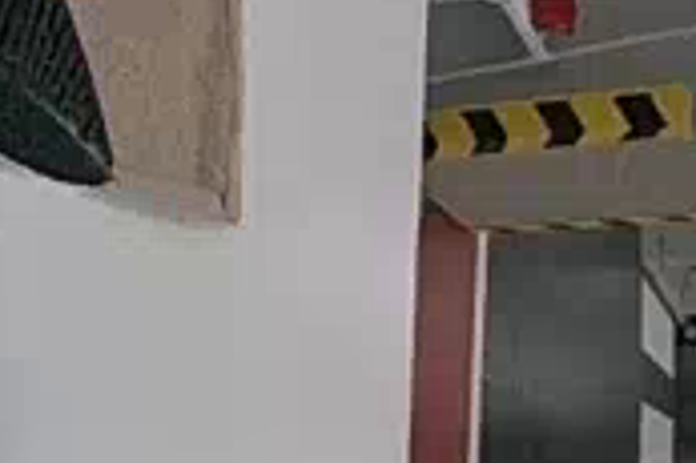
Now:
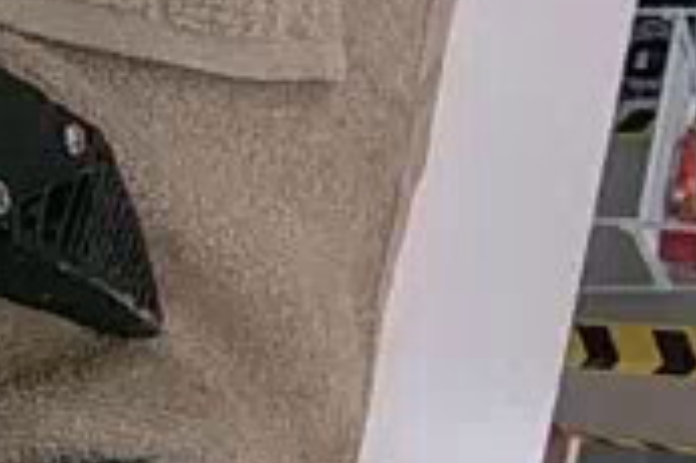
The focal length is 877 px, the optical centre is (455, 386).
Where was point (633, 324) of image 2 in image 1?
[515, 101]
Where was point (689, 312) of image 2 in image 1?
[567, 78]
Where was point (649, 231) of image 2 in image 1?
out of view
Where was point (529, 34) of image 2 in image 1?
out of view
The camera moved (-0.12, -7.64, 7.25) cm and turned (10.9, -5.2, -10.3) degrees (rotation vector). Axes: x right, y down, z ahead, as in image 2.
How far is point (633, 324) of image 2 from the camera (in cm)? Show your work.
Same point in image 1: (515, 101)
Lens distortion: small
Corrected for the turn = (515, 101) rotated by (-10.9, 5.2, 10.3) degrees = (626, 295)
Shift in y = 295 - 324 = -29 px
Pixels from centre = 295 - 386 = -91 px
Depth = (focal length * move down - pixels from centre * move ahead) / shift = (877 * (-7.64) - (-91) * 7.25) / (-29) = (-6700.28 - (-659.75)) / (-29) = -6040.53 / (-29) = 208.3 cm
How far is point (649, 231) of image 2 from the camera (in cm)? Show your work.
Same point in image 1: out of view, so can't triangulate
Depth by eye ≈ 184.4 cm
